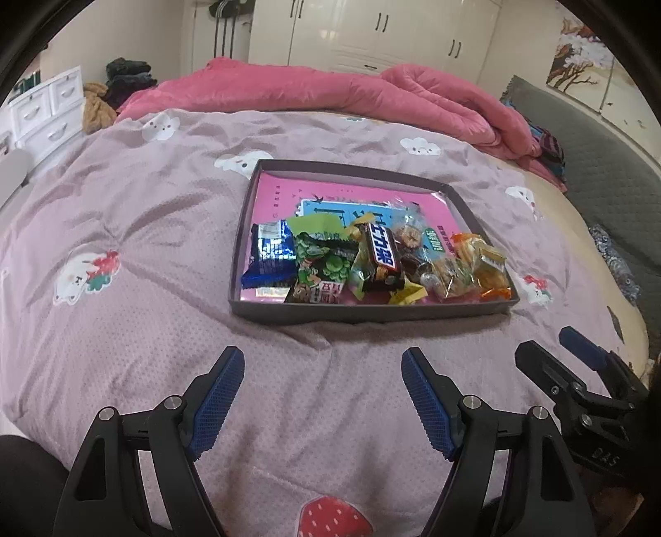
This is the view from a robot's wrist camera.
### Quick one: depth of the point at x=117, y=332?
0.162 m.

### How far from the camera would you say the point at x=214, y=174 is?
0.300 m.

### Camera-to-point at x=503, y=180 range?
0.489 m.

